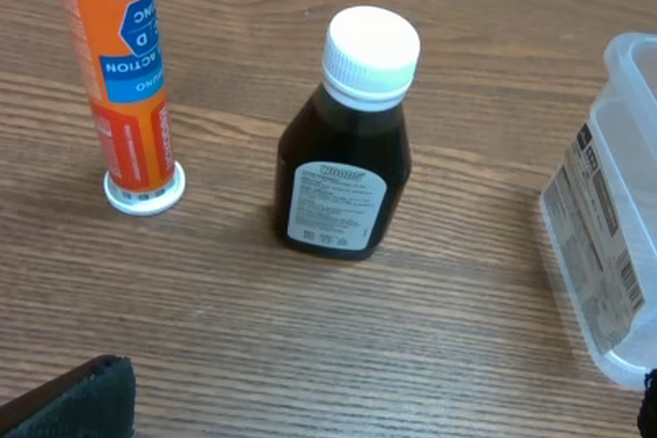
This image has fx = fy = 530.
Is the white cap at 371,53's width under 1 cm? No
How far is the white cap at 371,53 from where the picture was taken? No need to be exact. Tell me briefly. Maybe 16 cm.
